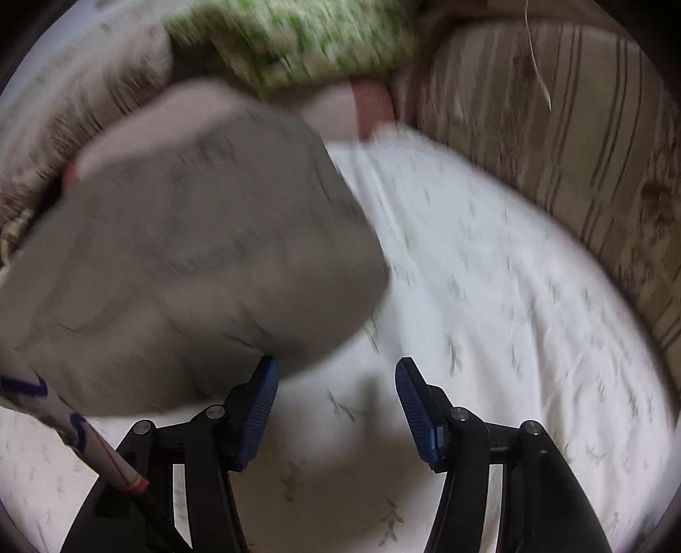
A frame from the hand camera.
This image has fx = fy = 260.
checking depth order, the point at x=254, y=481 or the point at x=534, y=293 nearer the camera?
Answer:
point at x=254, y=481
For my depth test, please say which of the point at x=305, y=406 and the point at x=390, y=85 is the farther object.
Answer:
point at x=390, y=85
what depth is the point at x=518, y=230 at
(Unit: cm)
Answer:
29.1
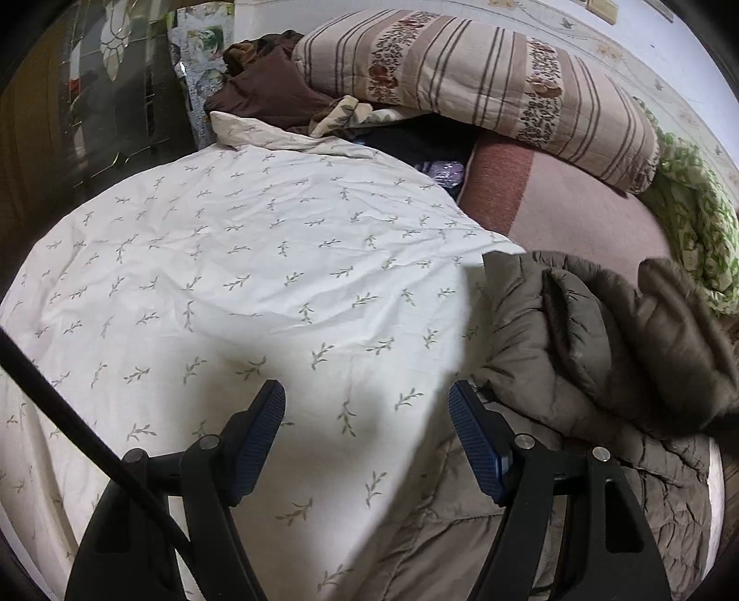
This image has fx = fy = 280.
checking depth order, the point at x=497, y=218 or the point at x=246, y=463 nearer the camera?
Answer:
point at x=246, y=463
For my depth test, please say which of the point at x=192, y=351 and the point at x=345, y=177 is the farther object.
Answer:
point at x=345, y=177
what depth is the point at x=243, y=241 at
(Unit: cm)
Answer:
30.2
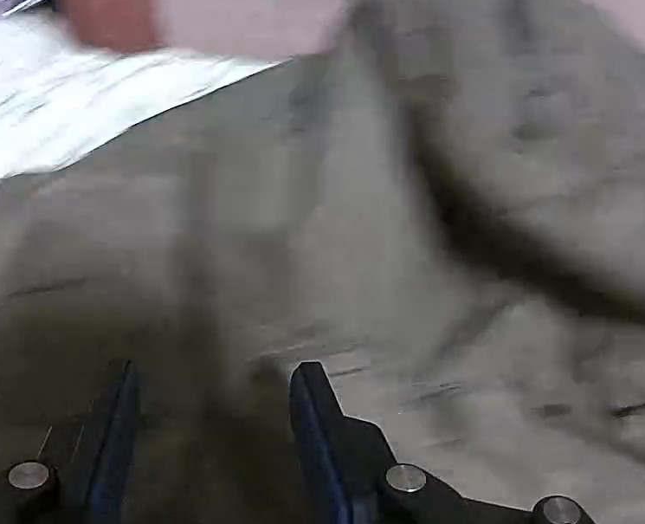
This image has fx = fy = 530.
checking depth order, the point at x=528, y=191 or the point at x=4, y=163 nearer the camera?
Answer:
point at x=528, y=191
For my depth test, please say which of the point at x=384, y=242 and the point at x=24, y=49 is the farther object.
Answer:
point at x=24, y=49
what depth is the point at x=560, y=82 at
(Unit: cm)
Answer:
21.4
